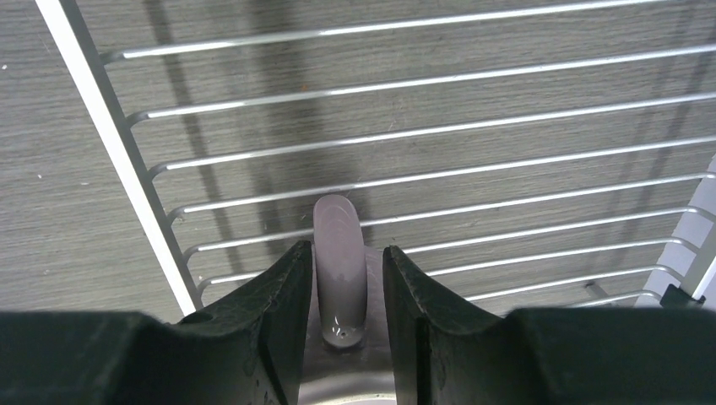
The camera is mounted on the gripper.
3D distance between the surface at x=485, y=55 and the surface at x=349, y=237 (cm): 13
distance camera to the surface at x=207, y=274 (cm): 25
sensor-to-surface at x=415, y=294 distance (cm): 9
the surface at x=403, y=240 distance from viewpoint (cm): 26
